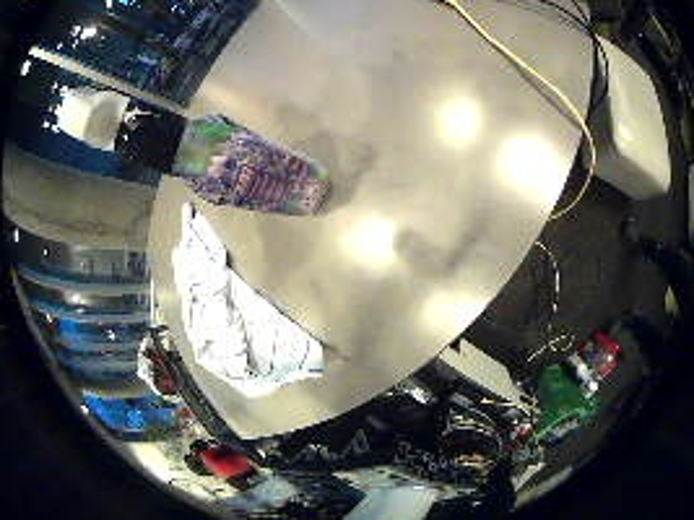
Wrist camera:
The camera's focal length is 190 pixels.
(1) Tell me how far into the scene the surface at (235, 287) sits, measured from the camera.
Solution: 13.1 in
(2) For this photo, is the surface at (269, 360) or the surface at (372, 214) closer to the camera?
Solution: the surface at (372, 214)
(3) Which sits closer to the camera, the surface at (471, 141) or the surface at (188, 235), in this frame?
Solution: the surface at (471, 141)
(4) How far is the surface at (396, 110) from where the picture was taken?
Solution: 6.7 in
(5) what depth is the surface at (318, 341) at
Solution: 10.3 in
